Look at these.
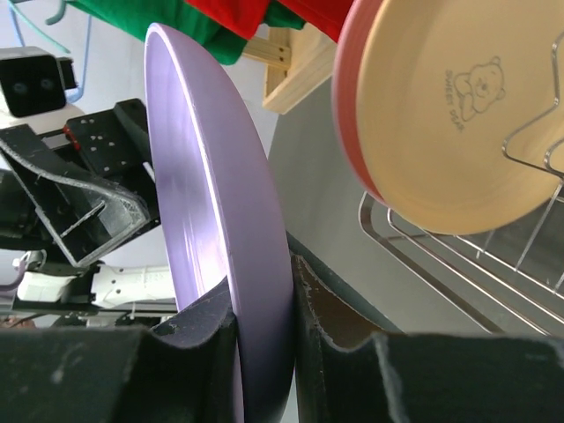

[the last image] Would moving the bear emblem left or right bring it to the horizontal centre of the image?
left
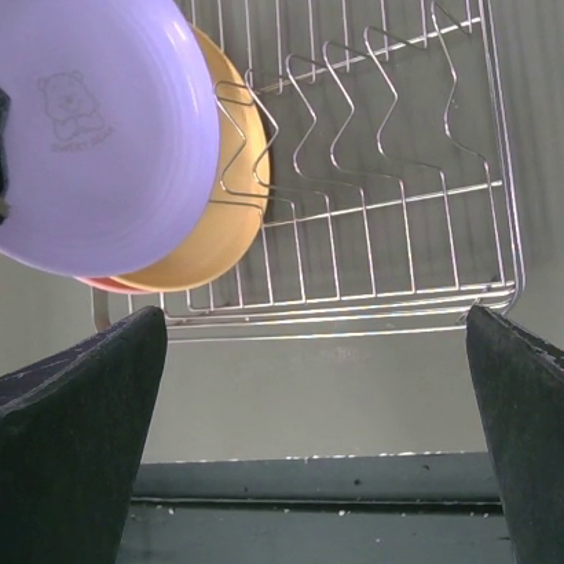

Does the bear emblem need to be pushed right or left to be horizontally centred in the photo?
right
